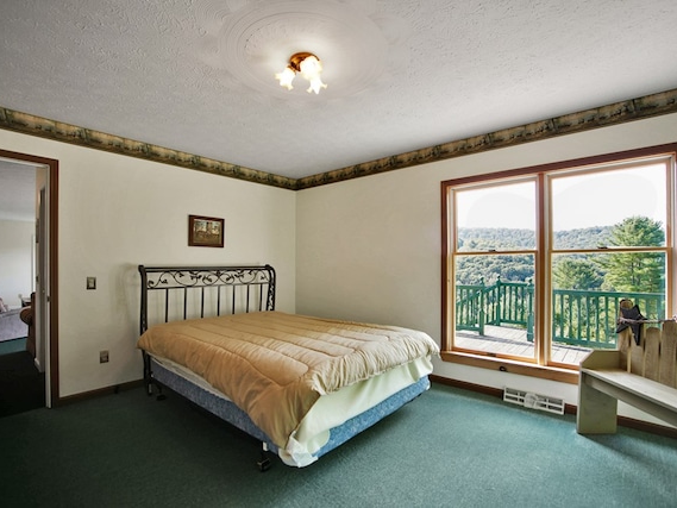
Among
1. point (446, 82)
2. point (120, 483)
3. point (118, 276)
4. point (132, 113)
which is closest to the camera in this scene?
point (120, 483)

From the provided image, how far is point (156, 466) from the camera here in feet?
6.64

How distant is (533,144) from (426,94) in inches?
50.6

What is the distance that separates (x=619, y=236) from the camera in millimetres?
2673

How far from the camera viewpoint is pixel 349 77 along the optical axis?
2.15 meters

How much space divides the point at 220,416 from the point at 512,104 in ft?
10.7

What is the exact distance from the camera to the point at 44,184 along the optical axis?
126 inches

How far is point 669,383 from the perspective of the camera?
2.20 m

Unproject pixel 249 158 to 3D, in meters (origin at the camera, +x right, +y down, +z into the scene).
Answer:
(-1.09, -1.16, 3.92)

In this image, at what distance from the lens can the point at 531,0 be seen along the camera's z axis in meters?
1.53

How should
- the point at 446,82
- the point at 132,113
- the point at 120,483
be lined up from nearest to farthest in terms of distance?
the point at 120,483
the point at 446,82
the point at 132,113

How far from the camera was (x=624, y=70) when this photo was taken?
6.87 feet

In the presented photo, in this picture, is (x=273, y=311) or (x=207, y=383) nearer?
(x=207, y=383)

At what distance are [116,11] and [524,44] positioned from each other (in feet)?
7.12

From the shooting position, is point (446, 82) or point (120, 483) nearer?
point (120, 483)

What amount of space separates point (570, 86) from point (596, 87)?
0.20 m

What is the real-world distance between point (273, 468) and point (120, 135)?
329 centimetres

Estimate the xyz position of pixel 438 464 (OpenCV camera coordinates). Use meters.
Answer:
(0.64, 1.36, 2.07)

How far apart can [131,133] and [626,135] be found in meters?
4.36

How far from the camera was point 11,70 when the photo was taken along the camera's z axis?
6.77 feet

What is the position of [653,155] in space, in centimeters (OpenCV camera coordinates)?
(241, -75, 246)

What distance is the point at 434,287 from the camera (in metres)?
3.48

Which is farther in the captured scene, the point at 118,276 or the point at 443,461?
the point at 118,276
